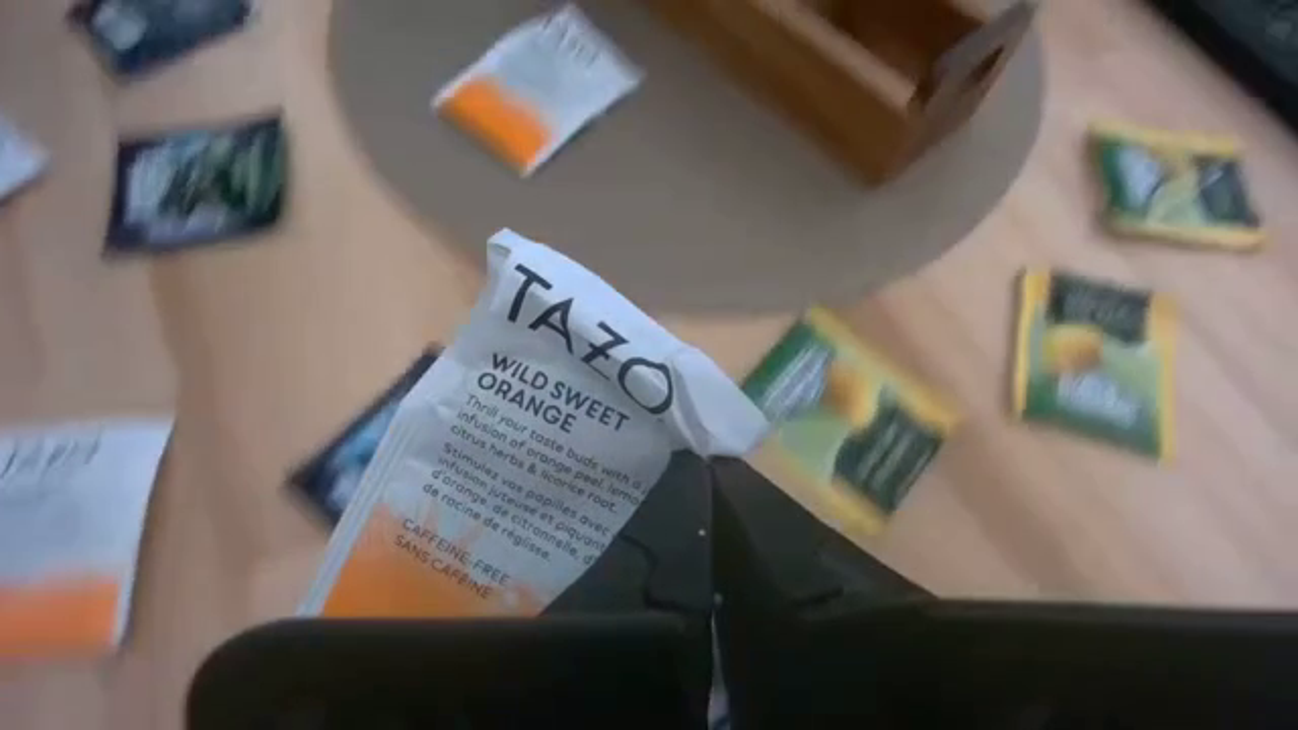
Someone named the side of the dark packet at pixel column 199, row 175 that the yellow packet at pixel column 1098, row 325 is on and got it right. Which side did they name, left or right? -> right
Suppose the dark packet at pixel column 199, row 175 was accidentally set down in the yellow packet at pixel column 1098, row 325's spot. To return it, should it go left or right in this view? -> left
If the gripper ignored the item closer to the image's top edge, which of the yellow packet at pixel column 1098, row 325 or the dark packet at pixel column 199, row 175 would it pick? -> the yellow packet
